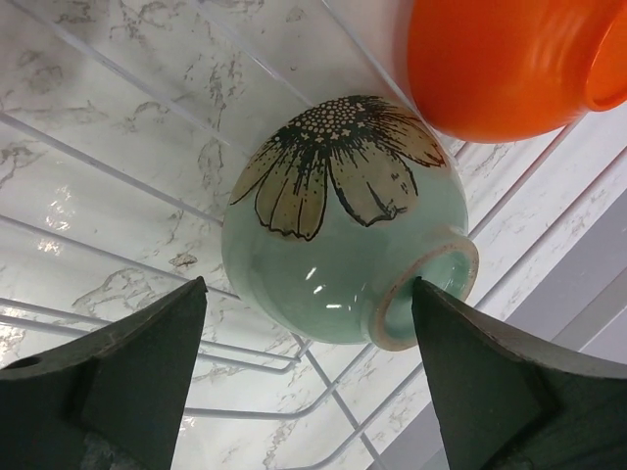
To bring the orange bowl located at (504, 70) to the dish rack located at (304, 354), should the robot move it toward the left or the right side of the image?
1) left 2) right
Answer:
1)
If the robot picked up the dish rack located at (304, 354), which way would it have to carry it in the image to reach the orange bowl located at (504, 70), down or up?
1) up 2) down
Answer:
1)
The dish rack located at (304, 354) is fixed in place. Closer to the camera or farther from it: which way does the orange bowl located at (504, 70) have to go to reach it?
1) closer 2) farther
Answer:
2)
